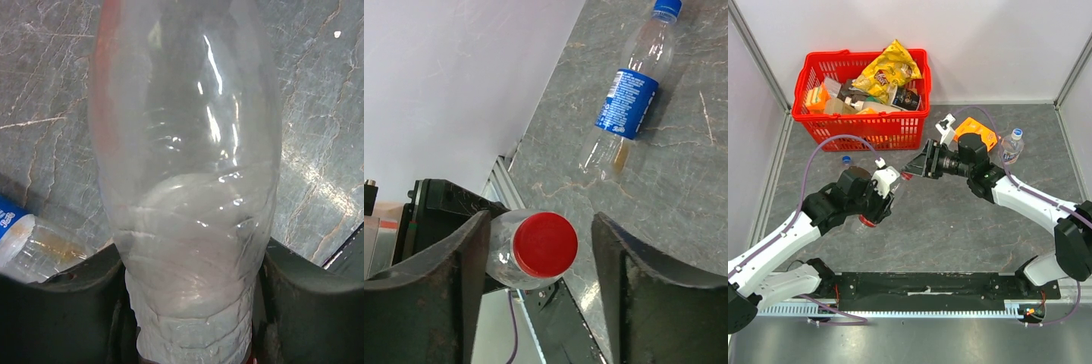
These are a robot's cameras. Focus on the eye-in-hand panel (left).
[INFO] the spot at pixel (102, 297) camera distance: 68 millimeters
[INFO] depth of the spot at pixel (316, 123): 284 millimeters
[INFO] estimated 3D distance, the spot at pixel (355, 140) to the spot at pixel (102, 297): 296 millimeters
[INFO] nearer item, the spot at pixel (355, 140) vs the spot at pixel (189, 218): the spot at pixel (189, 218)
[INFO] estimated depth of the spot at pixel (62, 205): 297 millimeters
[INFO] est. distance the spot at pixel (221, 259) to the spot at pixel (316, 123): 258 millimeters
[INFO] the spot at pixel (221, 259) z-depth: 71 millimeters
